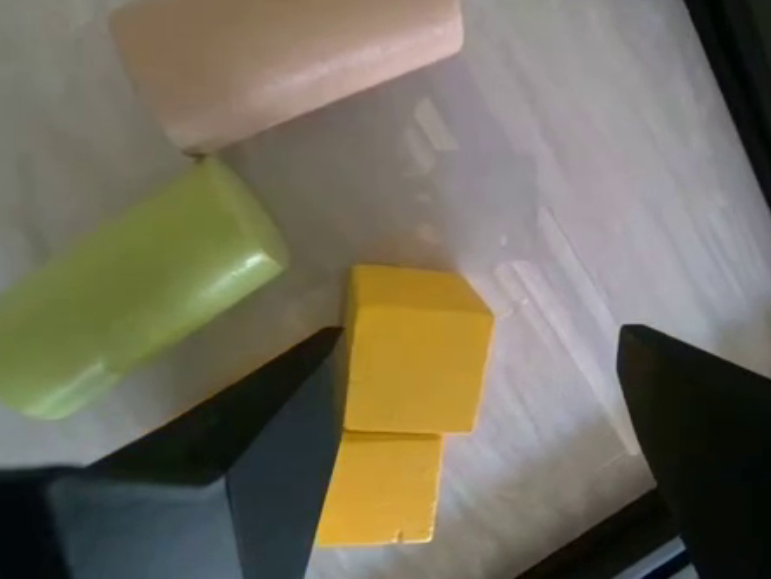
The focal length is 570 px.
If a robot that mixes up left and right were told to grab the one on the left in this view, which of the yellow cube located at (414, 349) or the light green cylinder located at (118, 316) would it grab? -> The yellow cube.
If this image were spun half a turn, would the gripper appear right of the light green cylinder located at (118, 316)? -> No.
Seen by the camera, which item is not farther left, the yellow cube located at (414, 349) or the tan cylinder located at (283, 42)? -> The yellow cube.
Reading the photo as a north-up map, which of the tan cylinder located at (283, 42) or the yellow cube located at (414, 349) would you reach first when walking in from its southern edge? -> The yellow cube.
